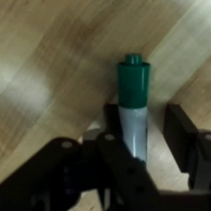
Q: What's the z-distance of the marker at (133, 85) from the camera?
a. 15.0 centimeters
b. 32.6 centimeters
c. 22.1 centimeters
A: a
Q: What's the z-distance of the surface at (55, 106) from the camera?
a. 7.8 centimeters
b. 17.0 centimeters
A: b
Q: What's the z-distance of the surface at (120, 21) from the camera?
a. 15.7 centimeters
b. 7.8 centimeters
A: a
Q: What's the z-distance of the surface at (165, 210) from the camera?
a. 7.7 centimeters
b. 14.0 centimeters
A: a
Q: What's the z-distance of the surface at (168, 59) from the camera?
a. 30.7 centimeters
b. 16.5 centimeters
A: b
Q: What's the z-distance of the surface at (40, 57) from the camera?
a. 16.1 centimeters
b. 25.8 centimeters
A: a
